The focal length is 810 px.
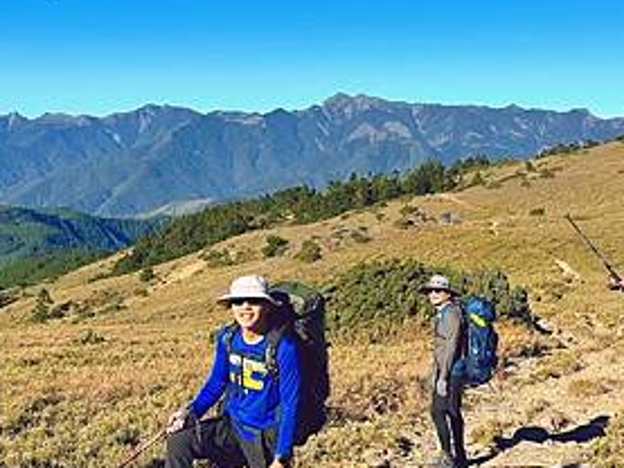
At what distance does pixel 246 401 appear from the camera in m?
7.97

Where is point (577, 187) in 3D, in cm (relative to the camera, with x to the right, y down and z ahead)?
(2021, -352, 6251)

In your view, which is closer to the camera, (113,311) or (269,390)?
(269,390)

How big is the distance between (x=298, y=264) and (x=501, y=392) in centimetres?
3062

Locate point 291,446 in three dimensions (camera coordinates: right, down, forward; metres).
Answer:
(-0.20, 2.00, 7.69)

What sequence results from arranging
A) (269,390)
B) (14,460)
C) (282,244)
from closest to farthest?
(269,390) < (14,460) < (282,244)

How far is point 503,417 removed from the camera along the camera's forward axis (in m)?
15.8

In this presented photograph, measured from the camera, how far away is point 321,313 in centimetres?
860

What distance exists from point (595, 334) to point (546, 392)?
678 cm

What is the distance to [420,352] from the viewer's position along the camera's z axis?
796 inches

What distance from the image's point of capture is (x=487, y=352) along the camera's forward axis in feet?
39.9

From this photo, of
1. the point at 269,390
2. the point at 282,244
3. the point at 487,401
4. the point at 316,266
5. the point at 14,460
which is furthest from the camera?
the point at 282,244

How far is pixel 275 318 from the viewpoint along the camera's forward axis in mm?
7942

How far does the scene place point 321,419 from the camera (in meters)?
8.10

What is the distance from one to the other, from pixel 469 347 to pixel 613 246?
104 ft

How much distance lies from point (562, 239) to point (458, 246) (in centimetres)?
539

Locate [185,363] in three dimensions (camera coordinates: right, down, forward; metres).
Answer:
(-3.32, 3.40, 21.33)

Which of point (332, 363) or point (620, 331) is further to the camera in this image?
point (620, 331)

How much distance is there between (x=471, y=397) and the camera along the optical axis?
17.3m

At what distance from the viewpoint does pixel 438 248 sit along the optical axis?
44806mm

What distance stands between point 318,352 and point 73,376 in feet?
42.3

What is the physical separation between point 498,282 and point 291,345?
18.5 meters
